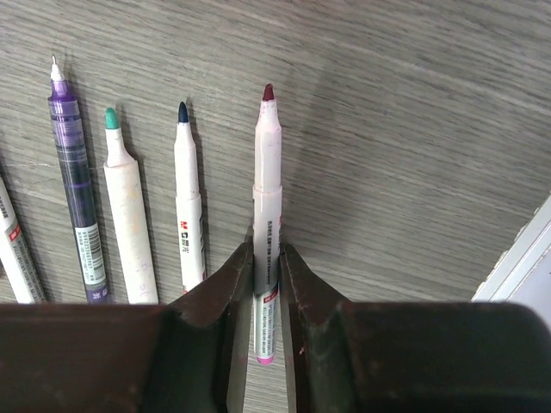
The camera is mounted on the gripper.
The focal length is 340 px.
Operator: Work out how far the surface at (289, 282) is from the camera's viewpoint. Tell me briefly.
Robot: I'd say 9.9 centimetres.
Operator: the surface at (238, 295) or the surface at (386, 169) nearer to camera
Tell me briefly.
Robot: It's the surface at (238, 295).
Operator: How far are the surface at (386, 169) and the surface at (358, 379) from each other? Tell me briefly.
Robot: Just about 11.2 centimetres.
